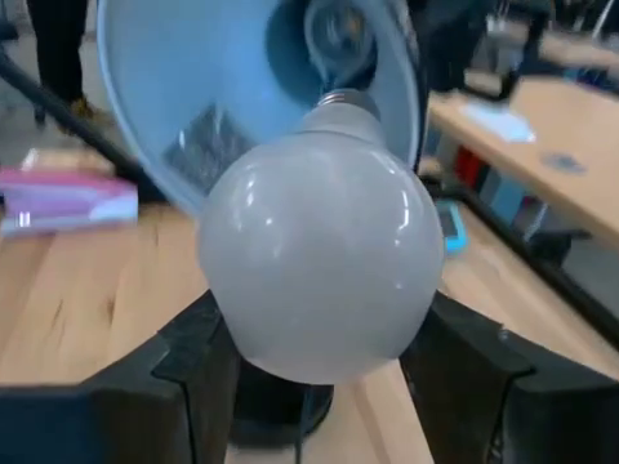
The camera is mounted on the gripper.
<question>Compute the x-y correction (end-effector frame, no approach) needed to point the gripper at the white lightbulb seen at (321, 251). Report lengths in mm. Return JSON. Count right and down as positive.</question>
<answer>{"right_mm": -4, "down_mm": -26}</answer>
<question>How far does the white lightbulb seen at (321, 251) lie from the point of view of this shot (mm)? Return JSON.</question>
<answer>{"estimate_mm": 73}</answer>
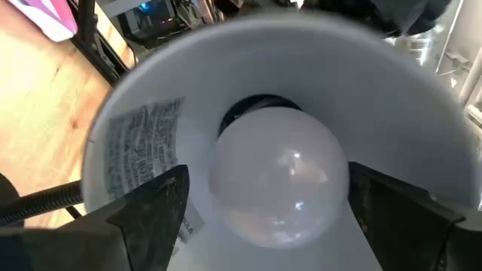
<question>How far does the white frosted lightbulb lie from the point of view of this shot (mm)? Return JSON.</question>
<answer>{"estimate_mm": 89}</answer>
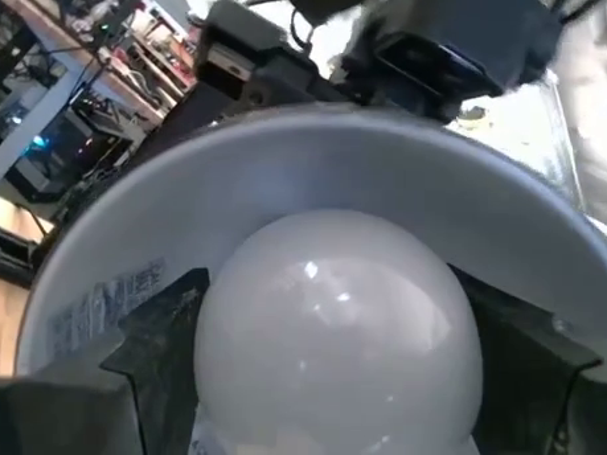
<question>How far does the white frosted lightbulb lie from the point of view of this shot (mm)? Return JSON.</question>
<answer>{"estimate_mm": 75}</answer>
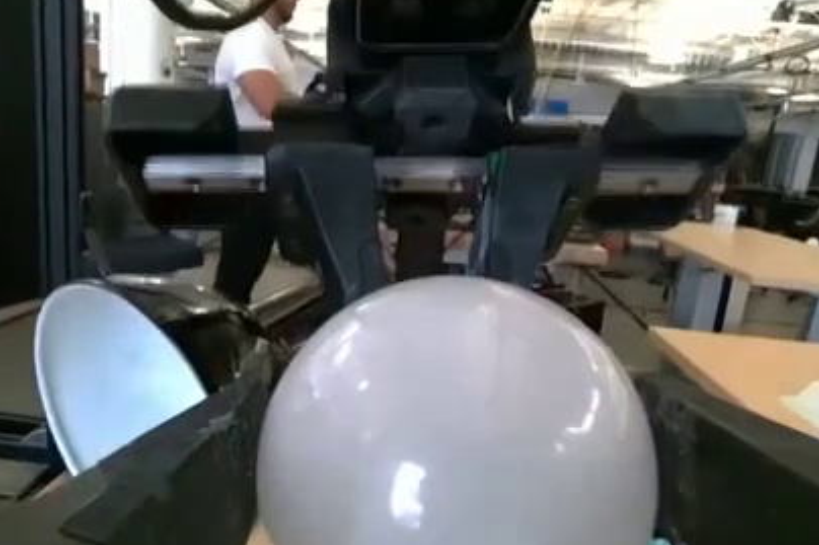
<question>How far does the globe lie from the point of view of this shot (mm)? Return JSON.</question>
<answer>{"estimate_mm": 82}</answer>
